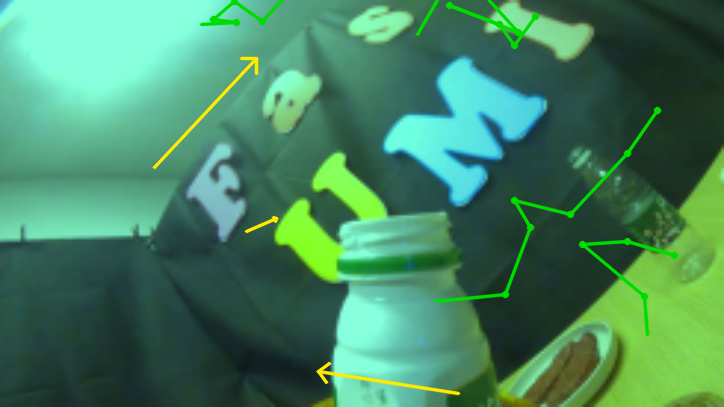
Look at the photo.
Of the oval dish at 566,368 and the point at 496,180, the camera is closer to the oval dish at 566,368.
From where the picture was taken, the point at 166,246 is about 127.7cm away.
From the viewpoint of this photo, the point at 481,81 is 78.7cm away.
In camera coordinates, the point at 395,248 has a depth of 9.2cm.
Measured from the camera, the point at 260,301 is 101.4cm away.
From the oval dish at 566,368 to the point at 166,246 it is 143.8cm.
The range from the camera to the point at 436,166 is 81.3cm.
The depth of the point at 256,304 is 101.9cm.
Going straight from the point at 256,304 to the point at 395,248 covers 104.5cm.
